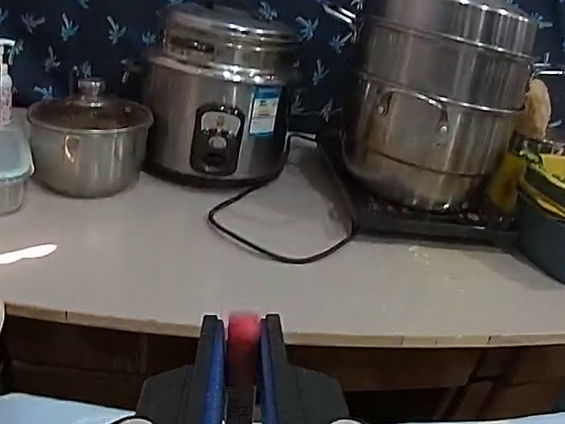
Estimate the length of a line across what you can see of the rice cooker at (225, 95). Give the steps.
Actual size ~ 22.3 cm
Endpoints: (144, 88), (290, 101)
Size in pixels = sqrt((290 - 144)**2 + (101 - 88)**2) = 147 px
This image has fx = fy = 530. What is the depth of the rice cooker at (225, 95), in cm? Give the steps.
Depth = focal length * actual size / size in pixels = 530 * 22.3 / 147 = 80.4 cm
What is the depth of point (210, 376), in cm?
9.7
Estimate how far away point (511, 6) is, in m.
0.644
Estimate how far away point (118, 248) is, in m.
0.632
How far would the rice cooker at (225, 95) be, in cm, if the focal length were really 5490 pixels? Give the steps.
Depth = focal length * actual size / size in pixels = 5490 * 22.3 / 147 = 832.8 cm
